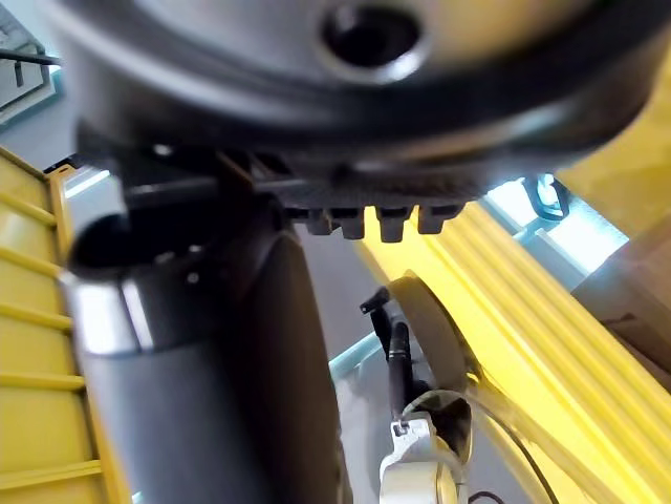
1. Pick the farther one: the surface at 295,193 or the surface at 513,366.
The surface at 513,366.
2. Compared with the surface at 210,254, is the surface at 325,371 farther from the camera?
Yes.
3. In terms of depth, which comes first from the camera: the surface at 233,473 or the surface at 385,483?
The surface at 233,473.
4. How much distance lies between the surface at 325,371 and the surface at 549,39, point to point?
3 inches.
